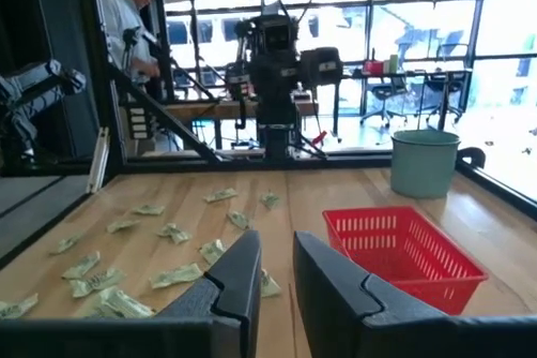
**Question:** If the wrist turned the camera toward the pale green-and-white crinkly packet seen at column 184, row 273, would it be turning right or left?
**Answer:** left

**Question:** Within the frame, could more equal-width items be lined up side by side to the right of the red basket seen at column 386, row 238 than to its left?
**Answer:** no

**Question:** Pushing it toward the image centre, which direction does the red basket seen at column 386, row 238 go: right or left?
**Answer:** left

